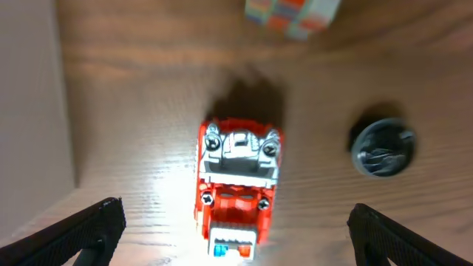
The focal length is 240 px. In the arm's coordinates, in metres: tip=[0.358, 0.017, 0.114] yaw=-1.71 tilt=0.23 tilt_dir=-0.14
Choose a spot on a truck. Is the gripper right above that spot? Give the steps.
Truck: pixel (236, 185)
Spot straight below the gripper: (234, 162)
Error right in the picture ≈ 0.001 m
Error up in the picture ≈ -0.016 m
Picture right, in the arm's axes = (cos(yaw), sin(yaw)) = (cos(-1.71), sin(-1.71)) = (-0.139, -0.990)
Picture up, in the arm's axes = (-sin(yaw), cos(yaw)) = (0.990, -0.139)
Move = error right * picture right + error up * picture up = 0.001 * (-0.139, -0.990) + (-0.016) * (0.990, -0.139) = (-0.016, 0.001) m
Target = tip + move = (0.358, 0.017) + (-0.016, 0.001) = (0.342, 0.018) m
Distance to move = sqrt((-0.016)^2 + 0.001^2) = 0.016 m
Lined up (within 0.02 m)? 0.016 < 0.02, so yes
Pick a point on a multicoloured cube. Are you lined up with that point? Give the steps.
Multicoloured cube: pixel (295, 14)
Spot straight below the gripper: (234, 162)
Error right in the picture ≈ 0.037 m
Error up in the picture ≈ 0.096 m
Picture right, in the arm's axes = (cos(yaw), sin(yaw)) = (cos(-1.71), sin(-1.71)) = (-0.139, -0.990)
Picture up, in the arm's axes = (-sin(yaw), cos(yaw)) = (0.990, -0.139)
Move = error right * picture right + error up * picture up = 0.037 * (-0.139, -0.990) + 0.096 * (0.990, -0.139) = (0.090, -0.050) m
Target = tip + move = (0.358, 0.017) + (0.090, -0.050) = (0.448, -0.033) m
Distance to move = sqrt(0.090^2 + (-0.050)^2) = 0.103 m
Lined up (within 0.02 m)? 0.103 >= 0.02, so no
